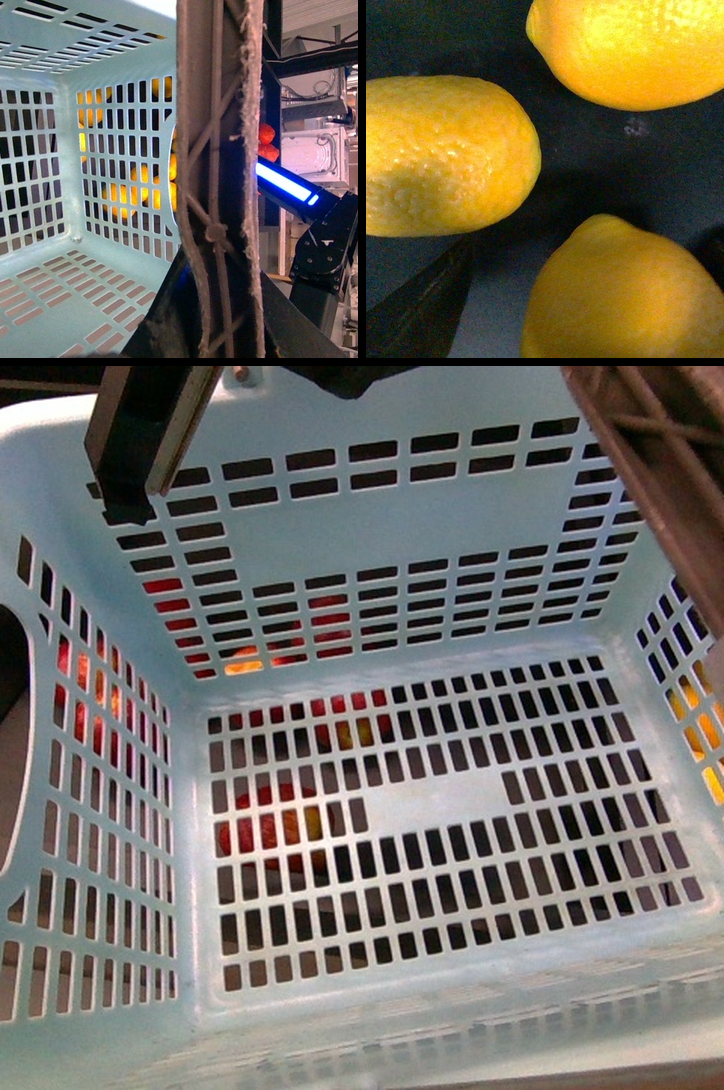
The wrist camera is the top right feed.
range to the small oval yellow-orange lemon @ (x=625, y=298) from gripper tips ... 34 mm
